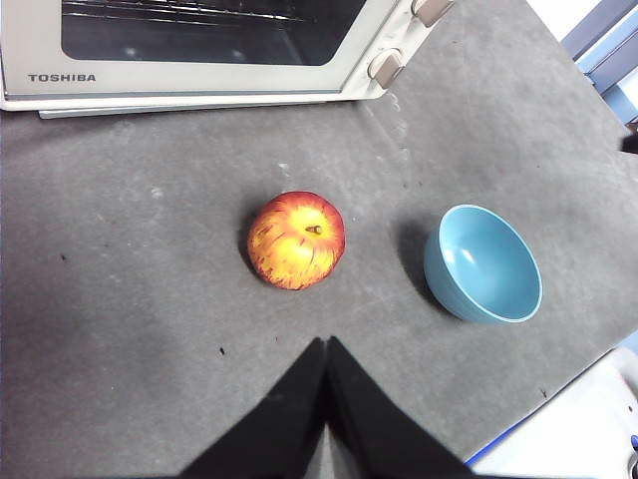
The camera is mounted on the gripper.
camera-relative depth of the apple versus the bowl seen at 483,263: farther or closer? closer
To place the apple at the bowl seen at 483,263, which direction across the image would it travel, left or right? right
